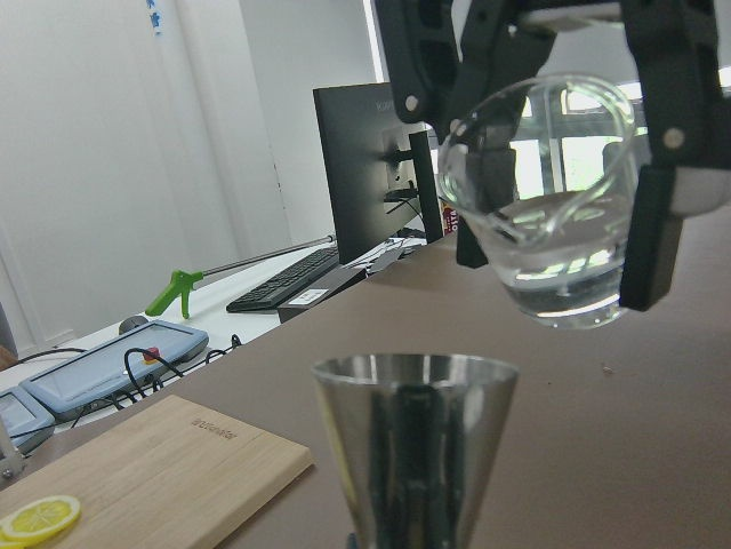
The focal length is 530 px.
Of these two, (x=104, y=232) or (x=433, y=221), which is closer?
(x=433, y=221)

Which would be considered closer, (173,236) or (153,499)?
(153,499)

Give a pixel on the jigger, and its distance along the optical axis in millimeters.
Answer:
[412, 446], 102 millimeters

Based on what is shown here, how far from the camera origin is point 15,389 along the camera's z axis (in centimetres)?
95.3

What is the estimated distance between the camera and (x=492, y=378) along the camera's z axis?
0.377 feet

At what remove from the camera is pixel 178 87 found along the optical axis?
8.169 feet

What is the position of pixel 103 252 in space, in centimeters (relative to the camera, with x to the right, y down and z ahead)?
(-125.6, -12.1, 253.6)

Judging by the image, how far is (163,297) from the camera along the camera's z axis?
1216mm

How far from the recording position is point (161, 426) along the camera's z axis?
57.1cm

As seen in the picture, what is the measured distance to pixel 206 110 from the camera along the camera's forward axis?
8.368ft

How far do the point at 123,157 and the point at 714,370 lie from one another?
264.2cm

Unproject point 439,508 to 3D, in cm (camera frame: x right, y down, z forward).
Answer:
(1.5, 4.6, 10.6)

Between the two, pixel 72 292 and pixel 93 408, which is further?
pixel 72 292

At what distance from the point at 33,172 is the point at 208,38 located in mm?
960

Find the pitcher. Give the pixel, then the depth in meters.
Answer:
(554,229), 0.138 meters

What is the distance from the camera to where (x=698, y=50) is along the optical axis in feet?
0.38

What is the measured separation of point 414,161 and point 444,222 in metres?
0.27

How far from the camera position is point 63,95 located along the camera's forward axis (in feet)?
7.71

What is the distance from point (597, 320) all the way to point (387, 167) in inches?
40.14
